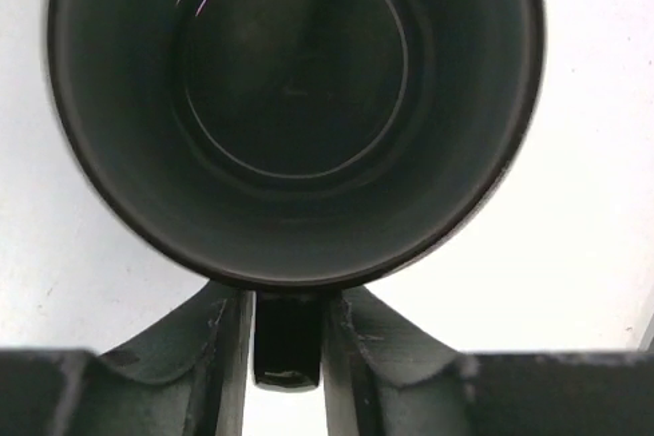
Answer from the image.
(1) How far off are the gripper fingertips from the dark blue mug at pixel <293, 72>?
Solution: 5.3 centimeters
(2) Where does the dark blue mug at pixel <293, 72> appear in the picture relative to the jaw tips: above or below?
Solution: above
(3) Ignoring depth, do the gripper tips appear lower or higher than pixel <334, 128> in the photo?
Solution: lower
